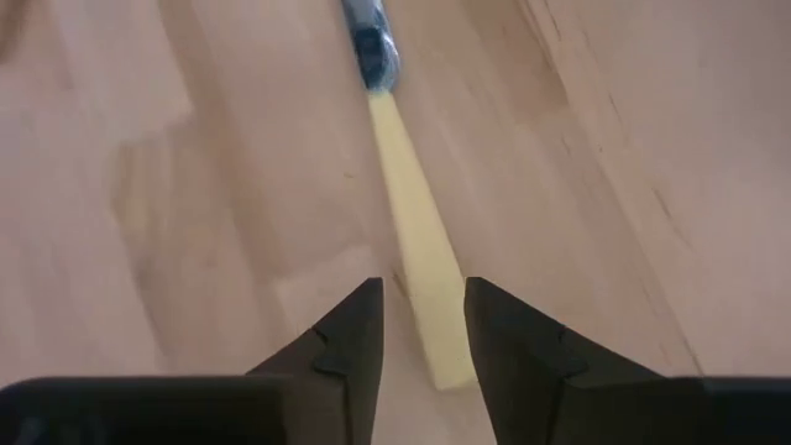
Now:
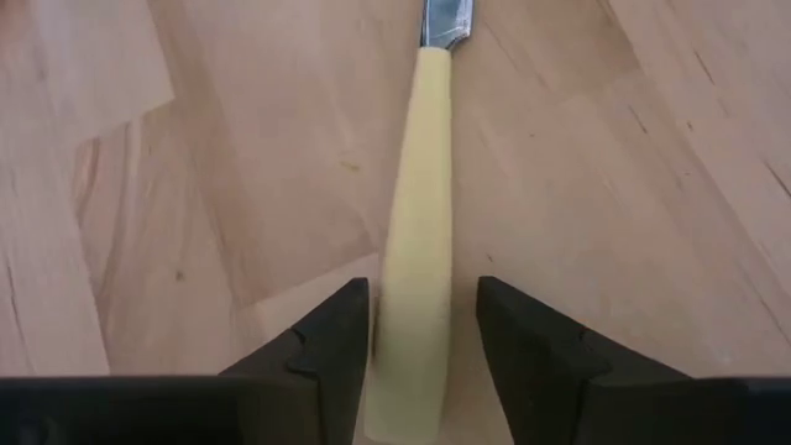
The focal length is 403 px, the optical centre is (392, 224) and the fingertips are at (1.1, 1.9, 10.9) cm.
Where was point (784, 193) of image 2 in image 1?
[661, 215]
